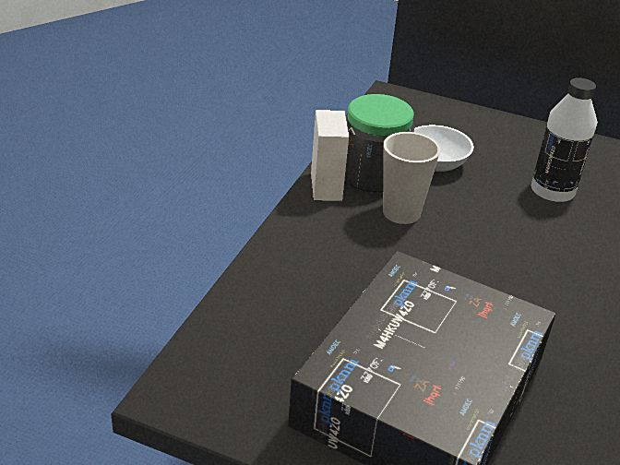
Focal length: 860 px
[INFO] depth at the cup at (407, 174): 97.7cm.
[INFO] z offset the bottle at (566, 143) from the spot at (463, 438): 34.1cm.
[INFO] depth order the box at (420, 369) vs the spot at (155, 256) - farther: The spot at (155, 256).
